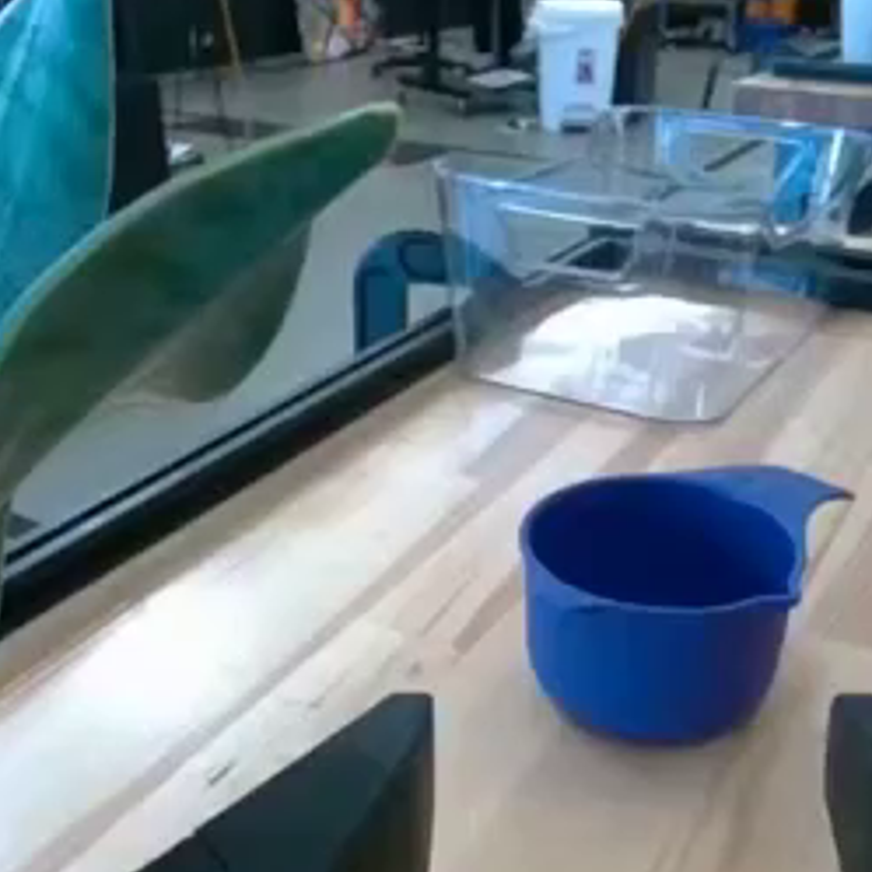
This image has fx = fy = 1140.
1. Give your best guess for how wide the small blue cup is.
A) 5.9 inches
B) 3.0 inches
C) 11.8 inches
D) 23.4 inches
B
